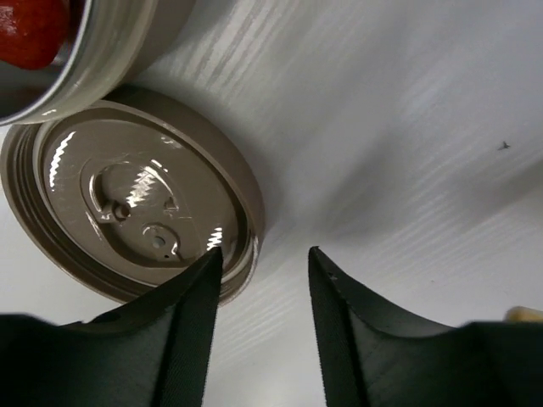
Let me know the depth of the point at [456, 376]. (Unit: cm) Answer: 4.0 centimetres
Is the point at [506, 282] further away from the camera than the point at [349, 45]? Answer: Yes
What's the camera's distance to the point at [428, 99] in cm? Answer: 11.0 centimetres
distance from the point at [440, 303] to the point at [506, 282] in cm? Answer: 3.0 centimetres
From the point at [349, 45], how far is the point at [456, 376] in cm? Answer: 9.6 centimetres
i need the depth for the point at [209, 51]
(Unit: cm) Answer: 11.3 centimetres
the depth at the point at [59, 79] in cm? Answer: 6.9 centimetres
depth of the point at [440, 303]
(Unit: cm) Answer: 16.4 centimetres
